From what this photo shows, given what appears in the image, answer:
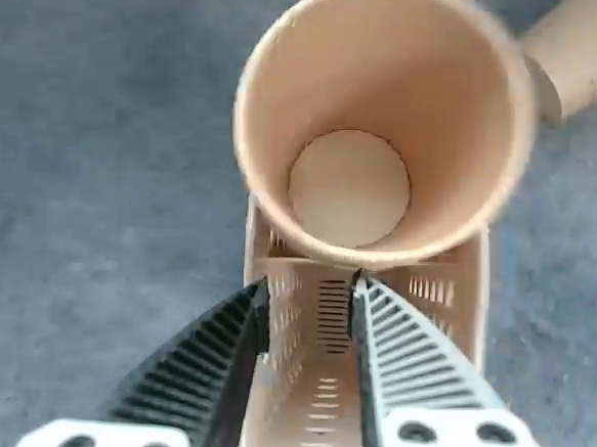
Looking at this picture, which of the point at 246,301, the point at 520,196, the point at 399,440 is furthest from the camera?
the point at 520,196

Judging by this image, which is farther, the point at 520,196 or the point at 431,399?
the point at 520,196

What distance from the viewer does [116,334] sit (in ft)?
1.009

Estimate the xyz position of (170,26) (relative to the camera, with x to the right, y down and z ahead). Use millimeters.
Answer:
(-89, -137, 322)

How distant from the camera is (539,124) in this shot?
11.75 inches

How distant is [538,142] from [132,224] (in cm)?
27.1

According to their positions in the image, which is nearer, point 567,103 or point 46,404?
point 567,103

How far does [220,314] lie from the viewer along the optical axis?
11.4 centimetres

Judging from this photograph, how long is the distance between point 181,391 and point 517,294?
0.256m

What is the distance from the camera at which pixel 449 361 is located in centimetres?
9.4

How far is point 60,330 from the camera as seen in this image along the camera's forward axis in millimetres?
311

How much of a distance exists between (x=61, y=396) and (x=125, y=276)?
0.293 ft

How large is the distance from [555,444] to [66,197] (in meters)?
0.351

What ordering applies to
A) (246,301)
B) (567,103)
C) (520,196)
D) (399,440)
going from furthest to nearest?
(520,196) → (567,103) → (246,301) → (399,440)

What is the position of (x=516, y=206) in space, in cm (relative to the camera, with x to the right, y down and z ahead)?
(13.8, -1.1, 29.5)

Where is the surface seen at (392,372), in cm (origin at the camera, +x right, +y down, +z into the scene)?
(1.9, 3.0, 9.2)

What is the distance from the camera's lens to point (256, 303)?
0.407 ft

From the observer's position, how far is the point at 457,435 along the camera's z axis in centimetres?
7.4

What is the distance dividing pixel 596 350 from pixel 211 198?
25.8 cm

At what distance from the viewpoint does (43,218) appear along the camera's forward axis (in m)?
0.319

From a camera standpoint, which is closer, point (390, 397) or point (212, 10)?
point (390, 397)

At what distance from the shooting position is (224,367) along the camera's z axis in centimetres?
9.8

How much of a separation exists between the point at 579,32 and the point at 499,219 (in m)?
0.112
